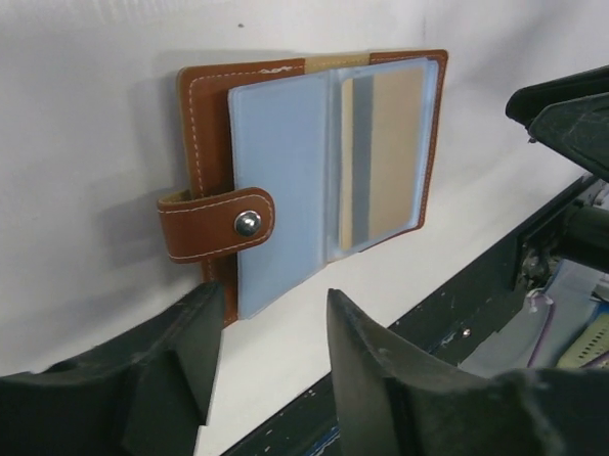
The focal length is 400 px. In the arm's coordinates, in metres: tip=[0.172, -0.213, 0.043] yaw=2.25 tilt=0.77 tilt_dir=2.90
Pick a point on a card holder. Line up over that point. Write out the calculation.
Card holder: pixel (333, 140)
Spot straight below the gripper: (244, 270)
Error right in the picture ~ 0.056 m
Error up in the picture ~ 0.045 m
Picture right, in the arm's axes = (cos(yaw), sin(yaw)) = (cos(2.25), sin(2.25)) = (-0.628, 0.778)
Picture up, in the arm's axes = (-sin(yaw), cos(yaw)) = (-0.778, -0.628)
Move = error right * picture right + error up * picture up = 0.056 * (-0.628, 0.778) + 0.045 * (-0.778, -0.628) = (-0.070, 0.015) m
Goal = tip + move = (0.172, -0.213) + (-0.070, 0.015) = (0.102, -0.198) m
Distance to move = sqrt((-0.070)**2 + 0.015**2) = 0.072 m
Lined up to begin with (within 0.02 m)? 0.072 >= 0.02, so no
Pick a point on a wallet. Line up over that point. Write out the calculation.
Wallet: pixel (309, 150)
Spot straight below the gripper: (244, 270)
Error right in the picture ~ 0.040 m
Error up in the picture ~ 0.043 m
Picture right, in the arm's axes = (cos(yaw), sin(yaw)) = (cos(2.25), sin(2.25)) = (-0.628, 0.778)
Picture up, in the arm's axes = (-sin(yaw), cos(yaw)) = (-0.778, -0.628)
Move = error right * picture right + error up * picture up = 0.040 * (-0.628, 0.778) + 0.043 * (-0.778, -0.628) = (-0.059, 0.004) m
Goal = tip + move = (0.172, -0.213) + (-0.059, 0.004) = (0.113, -0.209) m
Distance to move = sqrt((-0.059)**2 + 0.004**2) = 0.059 m
Lined up to begin with (within 0.02 m)? 0.059 >= 0.02, so no
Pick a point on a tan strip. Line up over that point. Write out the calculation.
Tan strip: pixel (396, 89)
Spot straight below the gripper: (244, 270)
Error right in the picture ~ 0.096 m
Error up in the picture ~ 0.065 m
Picture right, in the arm's axes = (cos(yaw), sin(yaw)) = (cos(2.25), sin(2.25)) = (-0.628, 0.778)
Picture up, in the arm's axes = (-sin(yaw), cos(yaw)) = (-0.778, -0.628)
Move = error right * picture right + error up * picture up = 0.096 * (-0.628, 0.778) + 0.065 * (-0.778, -0.628) = (-0.111, 0.034) m
Goal = tip + move = (0.172, -0.213) + (-0.111, 0.034) = (0.061, -0.179) m
Distance to move = sqrt((-0.111)**2 + 0.034**2) = 0.116 m
Lined up to begin with (within 0.02 m)? 0.116 >= 0.02, so no
